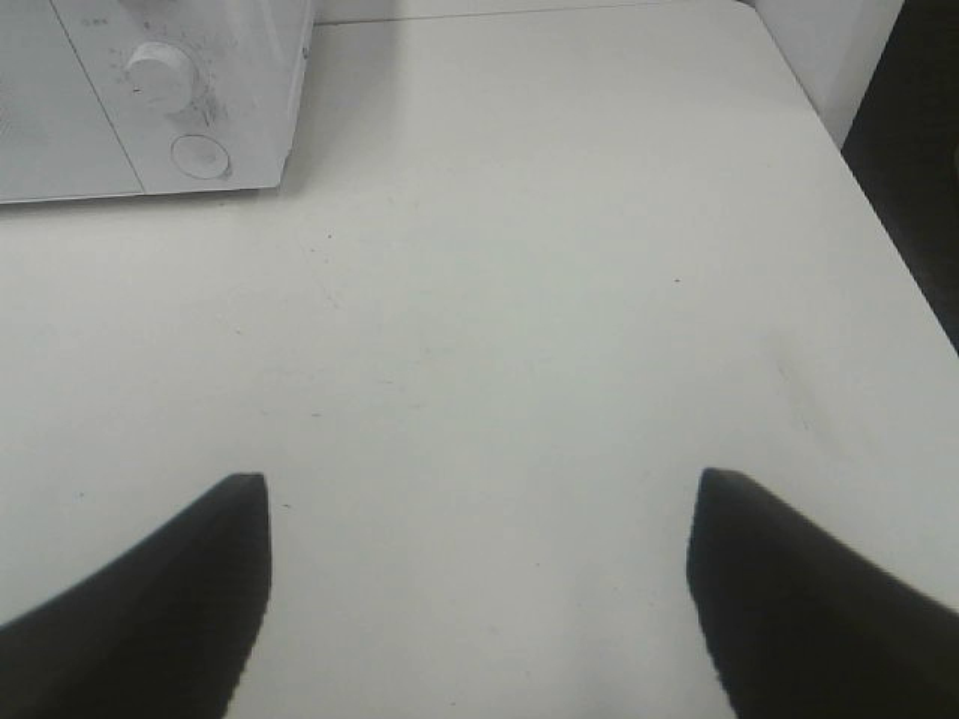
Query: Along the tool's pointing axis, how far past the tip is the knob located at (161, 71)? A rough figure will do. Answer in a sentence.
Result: Along where the gripper points, the separation between its tips and the knob located at (161, 71) is 35 centimetres.
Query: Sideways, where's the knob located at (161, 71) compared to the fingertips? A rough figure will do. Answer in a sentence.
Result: With respect to the gripper tips, the lateral displacement of the knob located at (161, 71) is 17 centimetres left.
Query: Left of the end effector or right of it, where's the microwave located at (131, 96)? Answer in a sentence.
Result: Aligning the TCP with the microwave requires a shift to the left.
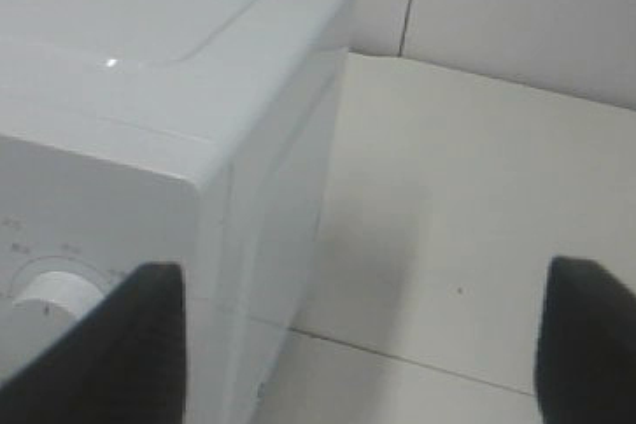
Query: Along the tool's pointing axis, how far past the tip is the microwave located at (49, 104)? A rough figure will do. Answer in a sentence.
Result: Along where the gripper points, the separation between its tips and the microwave is 21 centimetres.
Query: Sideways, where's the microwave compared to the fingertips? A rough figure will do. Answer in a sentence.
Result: With respect to the gripper tips, the lateral displacement of the microwave is 12 centimetres left.
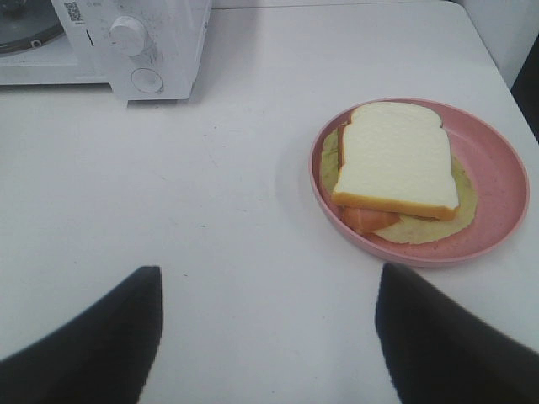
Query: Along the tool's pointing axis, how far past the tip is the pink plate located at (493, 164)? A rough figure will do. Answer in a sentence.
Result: Along where the gripper points, the separation between its tips and the pink plate is 31 centimetres.
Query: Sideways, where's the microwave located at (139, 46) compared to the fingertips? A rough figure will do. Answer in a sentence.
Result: With respect to the gripper tips, the lateral displacement of the microwave is 13 centimetres left.
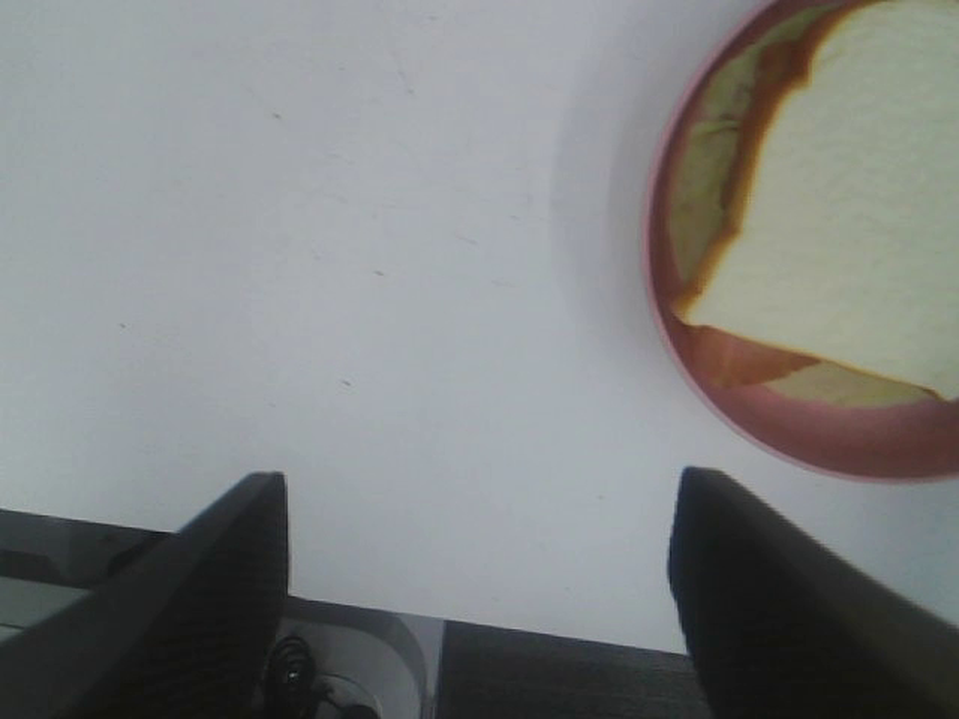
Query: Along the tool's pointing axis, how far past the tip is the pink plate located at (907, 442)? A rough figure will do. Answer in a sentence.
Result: Along where the gripper points, the separation between its tips and the pink plate is 18 centimetres.
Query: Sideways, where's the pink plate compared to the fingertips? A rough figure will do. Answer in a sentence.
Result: With respect to the gripper tips, the lateral displacement of the pink plate is 18 centimetres right.
